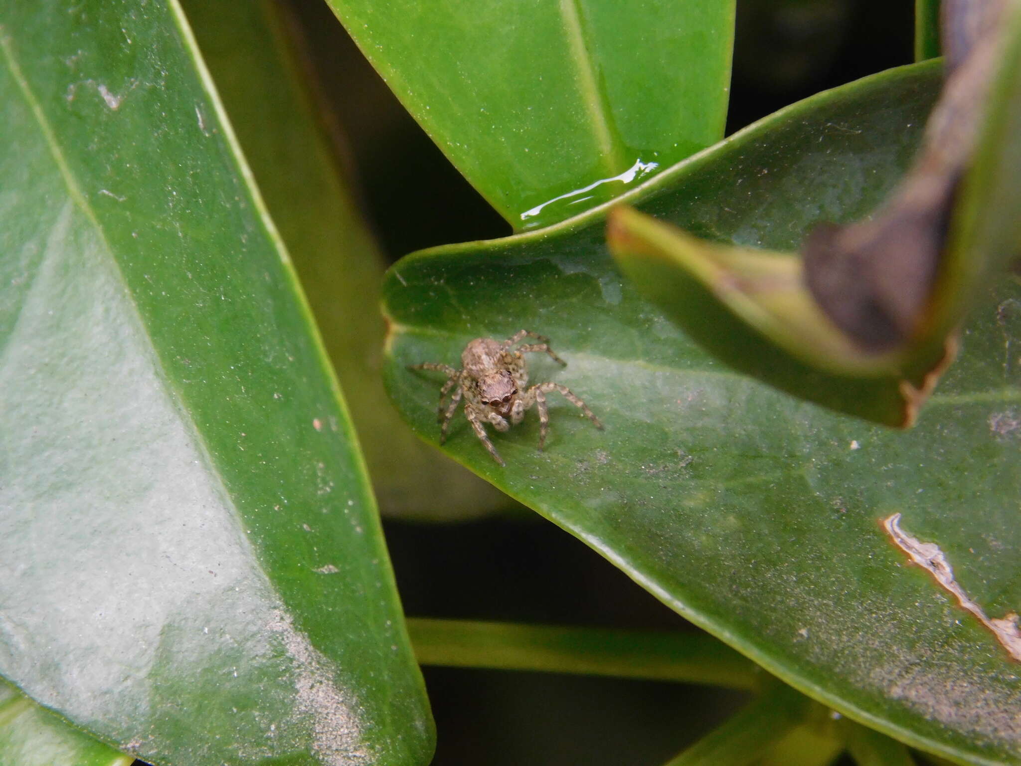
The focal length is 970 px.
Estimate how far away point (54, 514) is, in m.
0.060
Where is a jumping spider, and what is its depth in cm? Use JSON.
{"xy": [498, 387], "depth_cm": 8.5}
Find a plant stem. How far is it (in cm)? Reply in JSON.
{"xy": [582, 652], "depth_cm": 7.9}
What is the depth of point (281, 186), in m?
0.089
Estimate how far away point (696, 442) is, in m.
0.063
